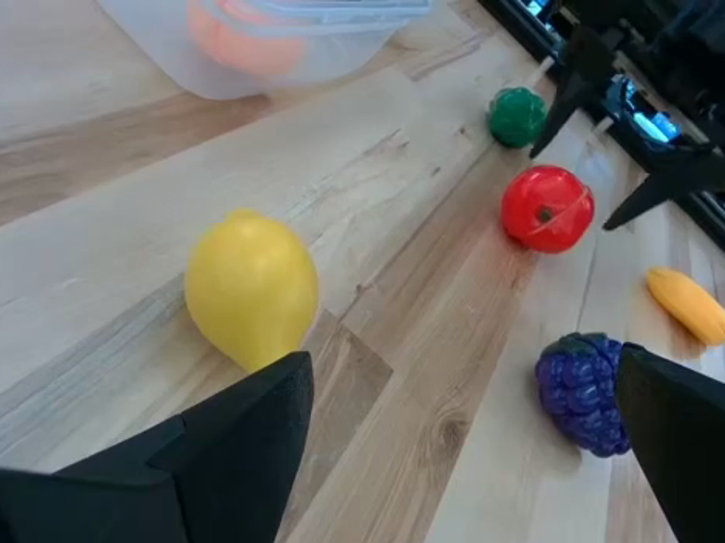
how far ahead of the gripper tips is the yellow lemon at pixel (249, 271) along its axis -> 4.9 centimetres.
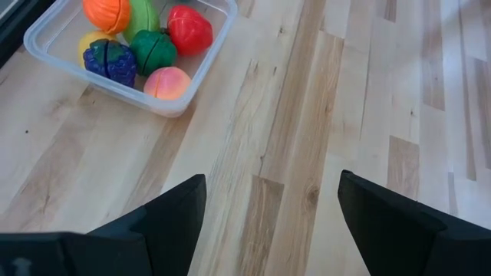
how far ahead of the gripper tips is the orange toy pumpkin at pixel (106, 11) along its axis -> 19.1 centimetres.
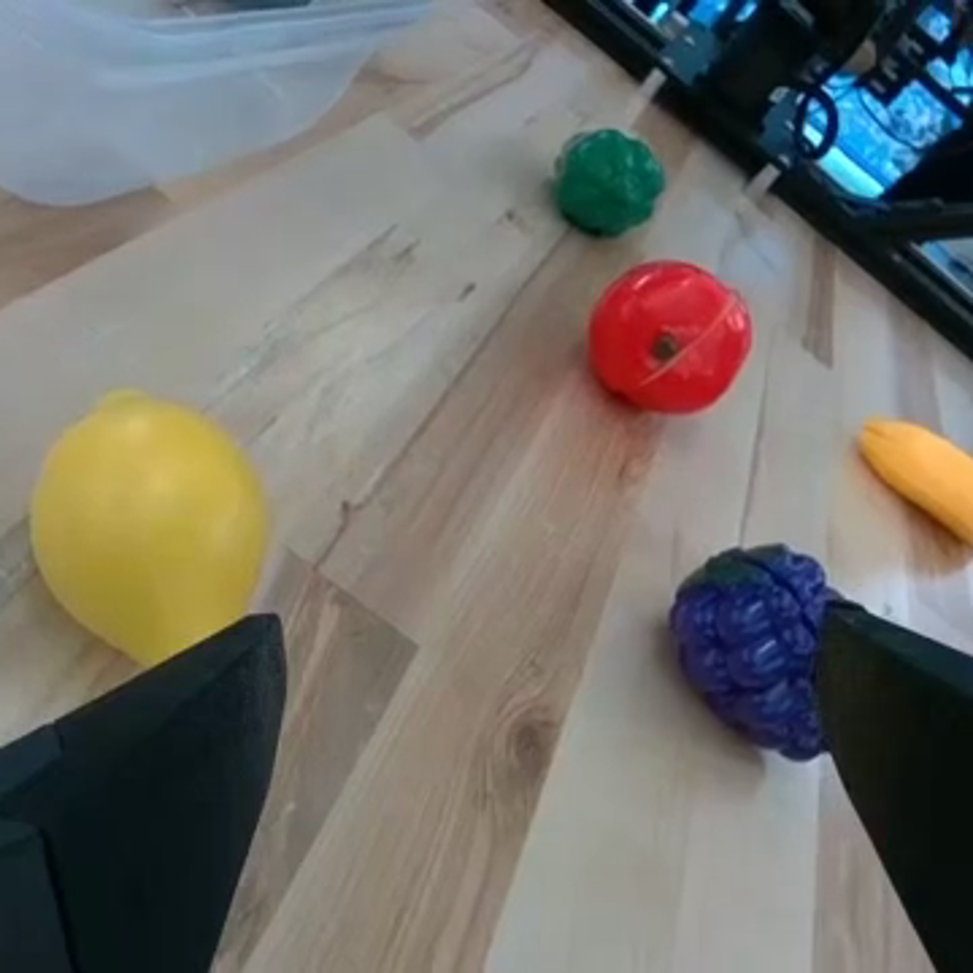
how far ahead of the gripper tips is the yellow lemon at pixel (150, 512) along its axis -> 4.7 centimetres.
